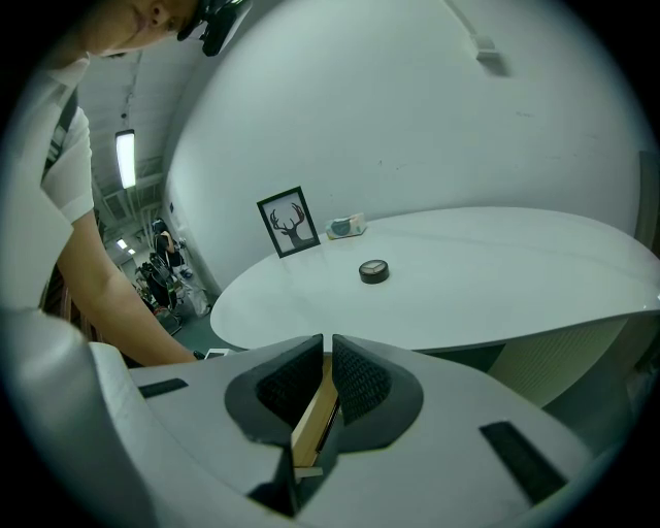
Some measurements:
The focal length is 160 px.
[request] Depth-wise, point 378,194 or the small round black case at 373,271: which comes first?
[reply] the small round black case at 373,271
[request] Camera distance of the white oval table at 464,279 (centimetres)?
[reply] about 17.4 centimetres
[request] Ranking point 233,300 and point 200,243 by distance from the camera, which comes out farther?
[reply] point 200,243
[request] Say the depth of point 290,199. (in centimetres)
[reply] about 47.3 centimetres
[request] Determine the distance from the white oval table at 464,279 to the small round black case at 373,271. (in centimetres)
[reply] about 13.3 centimetres
[request] Tell which is farther away: point 351,298 or point 234,257.
[reply] point 234,257
[request] Find the depth of point 403,307. (in centimetres)
[reply] about 17.7 centimetres
[request] What's the as-the-crow-flies distance from point 290,199 to point 351,298 (centimetres)?
[reply] about 38.8 centimetres
